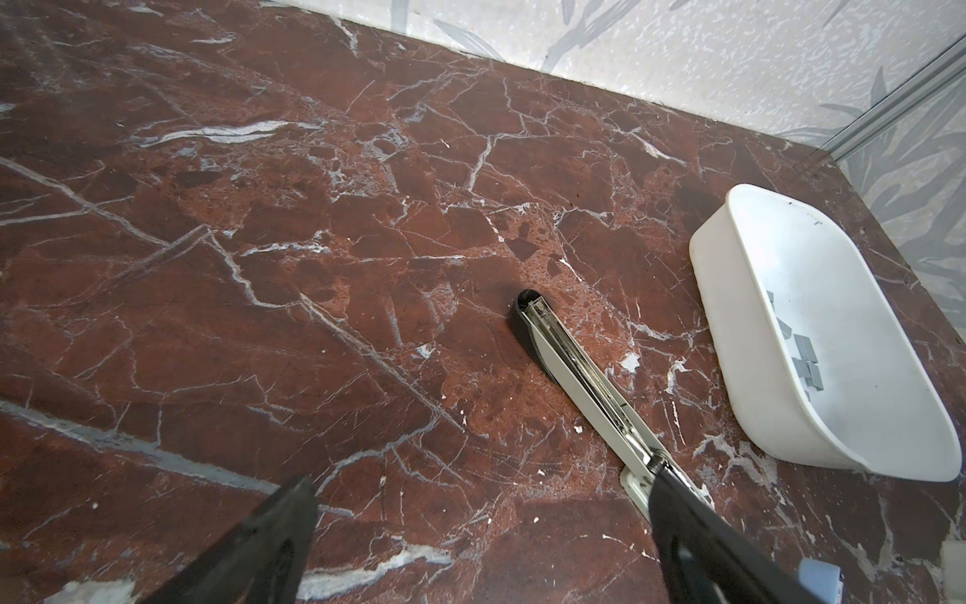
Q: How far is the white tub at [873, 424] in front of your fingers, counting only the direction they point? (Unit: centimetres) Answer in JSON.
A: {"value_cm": 15.5}
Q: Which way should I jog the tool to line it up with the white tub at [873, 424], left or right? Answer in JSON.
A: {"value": "right"}
